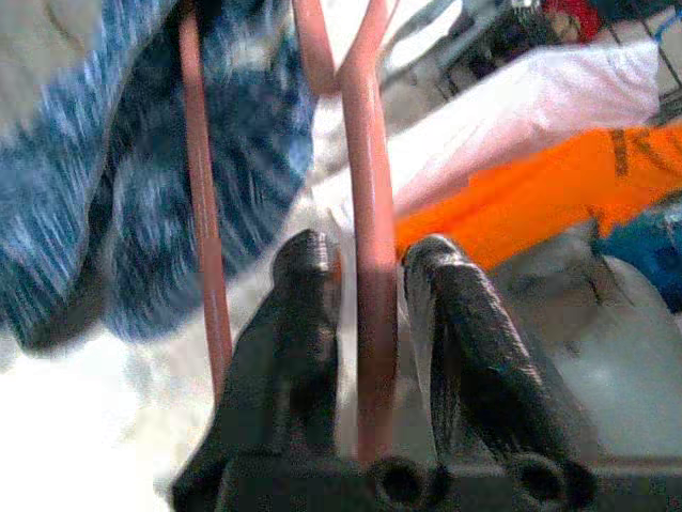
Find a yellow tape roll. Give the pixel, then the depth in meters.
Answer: not in frame
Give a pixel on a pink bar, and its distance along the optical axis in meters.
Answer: (369, 265), 0.082 metres
